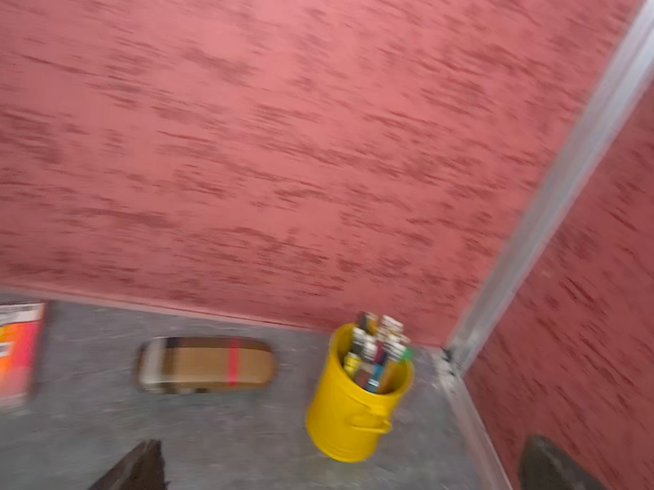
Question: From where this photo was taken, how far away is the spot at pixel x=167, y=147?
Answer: 0.439 m from the camera.

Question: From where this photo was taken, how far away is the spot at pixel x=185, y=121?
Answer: It's roughly 0.427 m from the lens.

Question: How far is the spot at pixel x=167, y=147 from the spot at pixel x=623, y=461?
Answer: Around 0.601 m.

